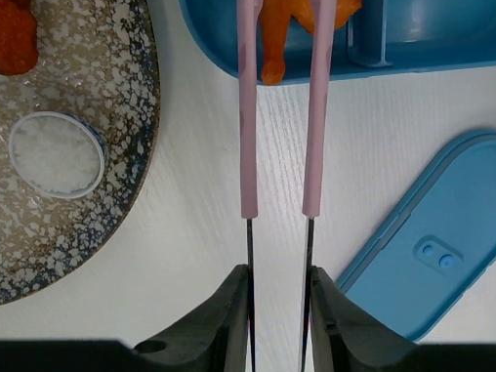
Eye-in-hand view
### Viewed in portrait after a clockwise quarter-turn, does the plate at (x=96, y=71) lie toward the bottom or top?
Top.

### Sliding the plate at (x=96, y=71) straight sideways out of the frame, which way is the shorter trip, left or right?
Left.

